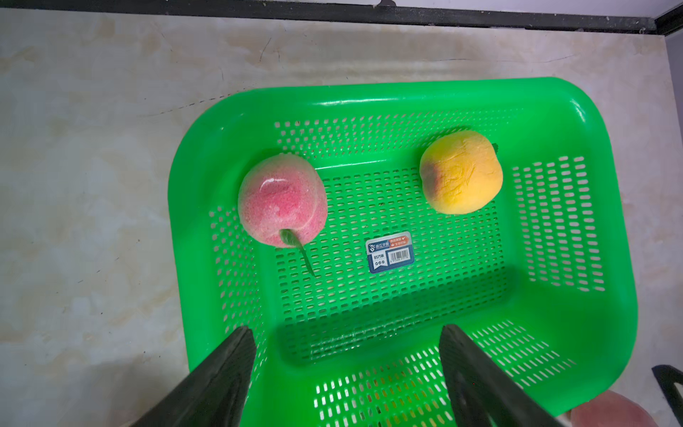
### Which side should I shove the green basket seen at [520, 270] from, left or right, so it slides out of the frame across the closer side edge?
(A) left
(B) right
(A)

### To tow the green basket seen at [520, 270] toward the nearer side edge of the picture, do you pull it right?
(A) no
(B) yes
(B)

